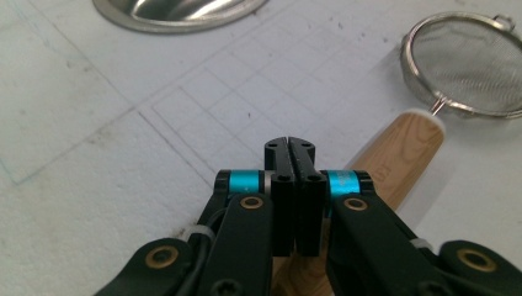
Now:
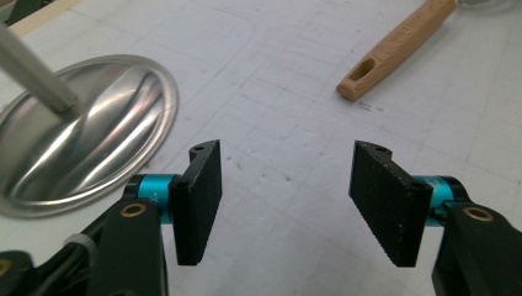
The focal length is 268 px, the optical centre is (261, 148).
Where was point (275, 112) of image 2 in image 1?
out of view
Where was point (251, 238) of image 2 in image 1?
[352, 73]
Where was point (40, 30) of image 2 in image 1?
out of view
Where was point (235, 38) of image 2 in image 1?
out of view
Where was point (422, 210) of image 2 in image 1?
on the gripper
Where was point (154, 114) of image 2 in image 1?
out of view
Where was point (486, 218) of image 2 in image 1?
on the gripper
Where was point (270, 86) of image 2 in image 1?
out of view
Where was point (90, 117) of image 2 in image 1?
out of view
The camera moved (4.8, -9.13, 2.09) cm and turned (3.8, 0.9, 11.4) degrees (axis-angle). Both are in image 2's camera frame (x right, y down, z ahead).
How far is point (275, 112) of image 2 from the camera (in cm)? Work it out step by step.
Same point in image 1: out of view, so can't triangulate
Depth by eye: about 18.7 cm
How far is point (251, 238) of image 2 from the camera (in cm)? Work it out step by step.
Same point in image 1: (352, 73)
Lens distortion: small
Without the rotation = (352, 73) rotated by (-3.8, -0.9, -11.4) degrees = (331, 76)
Shift in y = 76 - 238 = -162 px
Pixels from centre = 76 - 148 = -72 px
Depth = (focal length * move down - pixels from centre * move ahead) / shift = (268 * (-9.13) - (-72) * 2.09) / (-162) = (-2446.84 - (-150.48)) / (-162) = -2296.36 / (-162) = 14.2 cm
